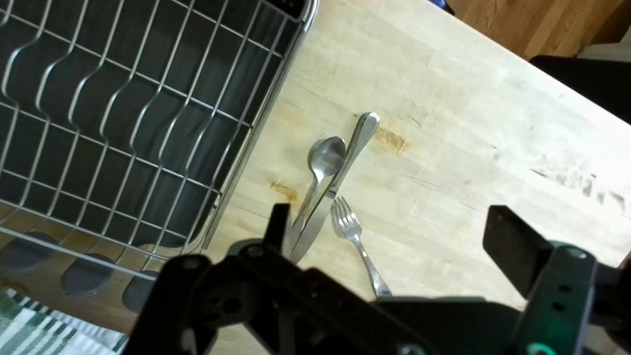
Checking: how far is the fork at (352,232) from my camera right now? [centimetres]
~52.5 cm
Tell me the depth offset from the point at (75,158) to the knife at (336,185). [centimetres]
~9.7 cm
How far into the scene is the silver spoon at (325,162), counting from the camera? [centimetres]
~47.7 cm
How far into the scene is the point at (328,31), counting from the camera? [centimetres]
~44.0 cm
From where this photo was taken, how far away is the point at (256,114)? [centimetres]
~41.1 cm
